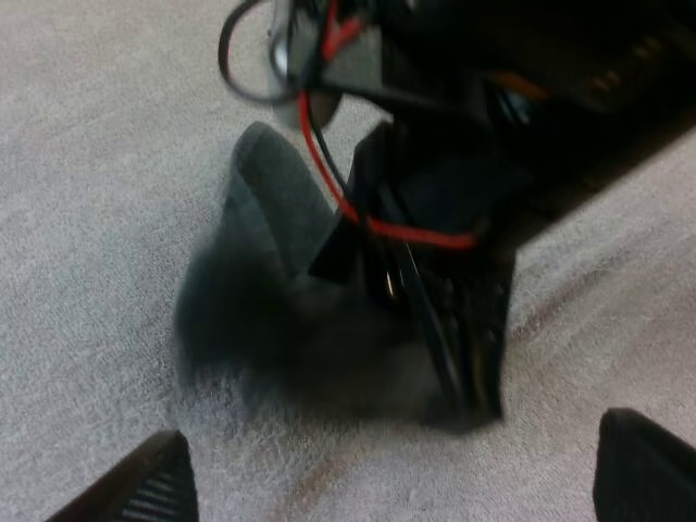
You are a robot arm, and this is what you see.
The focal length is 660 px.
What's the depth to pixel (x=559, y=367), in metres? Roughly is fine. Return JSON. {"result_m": 0.42}
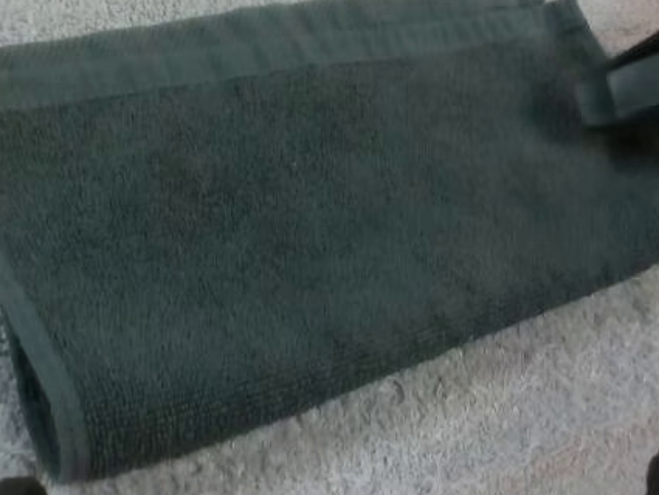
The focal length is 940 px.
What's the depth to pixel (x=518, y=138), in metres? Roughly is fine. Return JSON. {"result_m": 0.38}
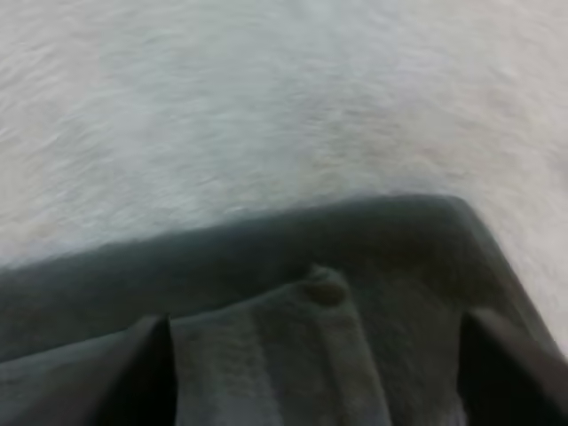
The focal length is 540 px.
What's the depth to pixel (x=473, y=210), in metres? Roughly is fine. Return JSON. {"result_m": 0.26}
